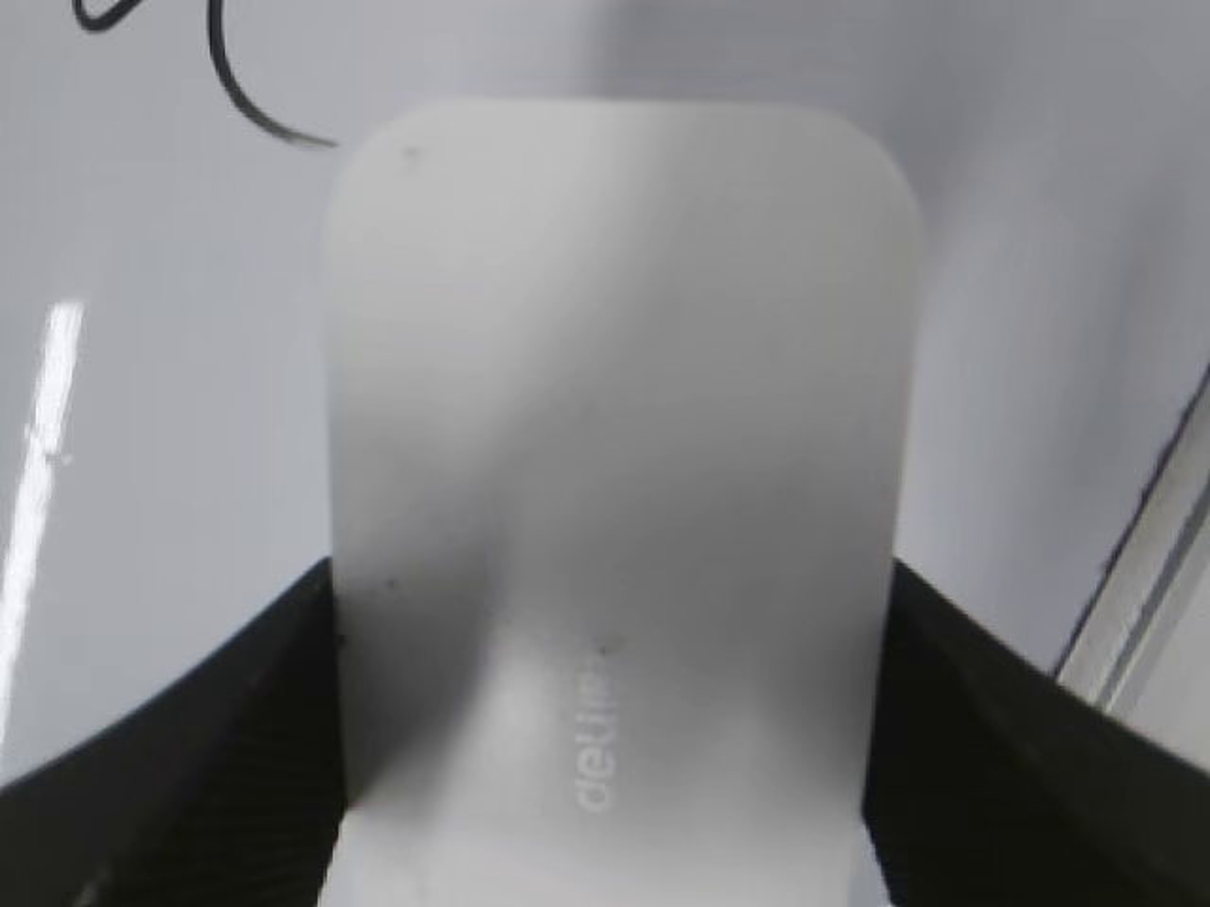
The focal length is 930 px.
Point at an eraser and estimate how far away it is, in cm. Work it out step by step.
Position in the image: (615, 418)
Edges: (332, 503), (896, 504)
Span in pixels = √((896 − 332)² + (504 − 503)²) = 564 px
True span ≈ 5.9 cm
Depth = focal length × true span / span in pixels = 930 × 5.9 / 564 = 9.7 cm
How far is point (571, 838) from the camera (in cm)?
10.3
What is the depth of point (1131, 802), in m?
0.068
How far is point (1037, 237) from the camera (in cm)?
20.2
